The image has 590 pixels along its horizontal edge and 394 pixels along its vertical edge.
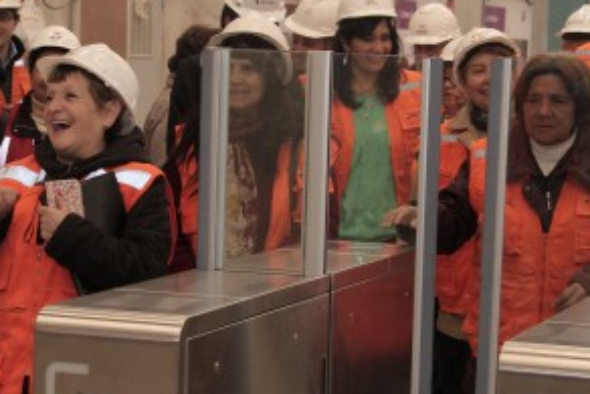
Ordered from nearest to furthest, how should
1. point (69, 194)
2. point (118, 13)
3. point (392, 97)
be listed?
point (69, 194)
point (392, 97)
point (118, 13)

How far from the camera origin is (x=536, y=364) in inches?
104

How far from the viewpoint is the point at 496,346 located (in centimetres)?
331

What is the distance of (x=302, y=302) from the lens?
11.7 ft

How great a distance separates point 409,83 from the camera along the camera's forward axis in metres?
4.18

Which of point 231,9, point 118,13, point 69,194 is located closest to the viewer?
point 69,194

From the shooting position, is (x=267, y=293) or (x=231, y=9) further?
(x=231, y=9)

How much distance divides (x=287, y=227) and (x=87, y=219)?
0.59m

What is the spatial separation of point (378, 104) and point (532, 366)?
1.51 meters

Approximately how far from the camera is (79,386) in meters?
2.97

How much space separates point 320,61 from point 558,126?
21.9 inches

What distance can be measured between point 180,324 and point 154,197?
2.09 ft

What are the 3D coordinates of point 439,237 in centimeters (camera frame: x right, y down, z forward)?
(38, 11, 422)

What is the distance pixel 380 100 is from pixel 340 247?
0.39 meters

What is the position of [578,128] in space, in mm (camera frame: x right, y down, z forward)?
(603, -146, 3423)

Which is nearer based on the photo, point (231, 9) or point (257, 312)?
point (257, 312)

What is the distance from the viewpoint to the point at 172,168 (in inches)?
172

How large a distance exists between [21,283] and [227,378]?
573 mm

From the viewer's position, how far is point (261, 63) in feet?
12.2

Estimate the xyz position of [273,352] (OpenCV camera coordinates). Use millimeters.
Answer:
(-45, 332, 3412)

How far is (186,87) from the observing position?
468cm

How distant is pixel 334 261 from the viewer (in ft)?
12.7
